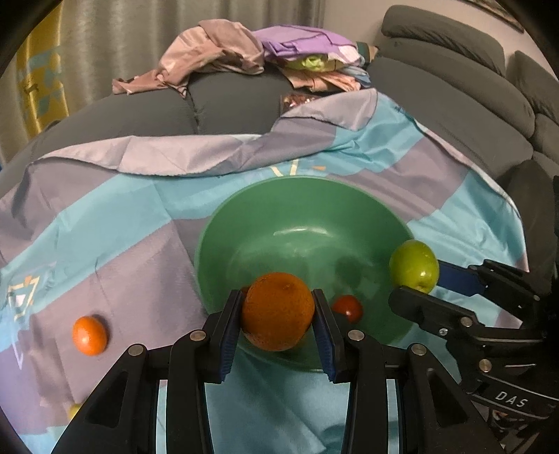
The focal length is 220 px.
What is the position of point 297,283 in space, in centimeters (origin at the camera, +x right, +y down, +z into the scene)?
(0.9, 2.1, 10.1)

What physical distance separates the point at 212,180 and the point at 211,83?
0.269m

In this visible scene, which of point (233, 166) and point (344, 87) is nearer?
point (233, 166)

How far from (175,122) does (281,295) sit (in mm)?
466

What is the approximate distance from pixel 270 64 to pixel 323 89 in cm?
17.1

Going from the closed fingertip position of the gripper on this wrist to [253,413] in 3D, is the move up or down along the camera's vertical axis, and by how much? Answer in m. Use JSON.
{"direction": "down", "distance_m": 0.103}

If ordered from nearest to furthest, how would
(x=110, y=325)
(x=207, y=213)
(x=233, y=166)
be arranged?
(x=110, y=325) → (x=207, y=213) → (x=233, y=166)

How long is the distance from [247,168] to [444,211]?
16.68 inches

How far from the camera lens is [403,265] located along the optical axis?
108mm

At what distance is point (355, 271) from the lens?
0.244 meters

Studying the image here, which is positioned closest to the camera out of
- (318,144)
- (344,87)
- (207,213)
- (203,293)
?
(203,293)

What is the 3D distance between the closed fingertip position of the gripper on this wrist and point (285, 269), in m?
0.115

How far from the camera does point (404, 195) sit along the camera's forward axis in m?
0.385

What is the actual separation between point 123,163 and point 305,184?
0.353 m

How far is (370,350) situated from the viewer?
0.066 meters

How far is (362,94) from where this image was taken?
1.442 ft

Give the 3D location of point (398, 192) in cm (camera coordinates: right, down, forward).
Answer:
(24.8, -9.8, 38.8)

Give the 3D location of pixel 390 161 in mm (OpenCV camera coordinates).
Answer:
(276, -192, 456)

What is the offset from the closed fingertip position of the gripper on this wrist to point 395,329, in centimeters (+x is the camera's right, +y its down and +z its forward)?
(9.4, 3.7, 1.4)

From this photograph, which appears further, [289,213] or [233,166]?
[233,166]

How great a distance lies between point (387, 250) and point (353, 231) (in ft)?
0.174

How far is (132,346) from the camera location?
0.062m

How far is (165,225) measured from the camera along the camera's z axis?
24.3 centimetres

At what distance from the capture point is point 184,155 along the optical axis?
0.362 meters

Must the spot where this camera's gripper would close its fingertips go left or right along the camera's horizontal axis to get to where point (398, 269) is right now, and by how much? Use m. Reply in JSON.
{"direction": "right", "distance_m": 0.070}

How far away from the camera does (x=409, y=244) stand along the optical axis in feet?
0.378

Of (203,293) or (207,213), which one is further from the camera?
(207,213)
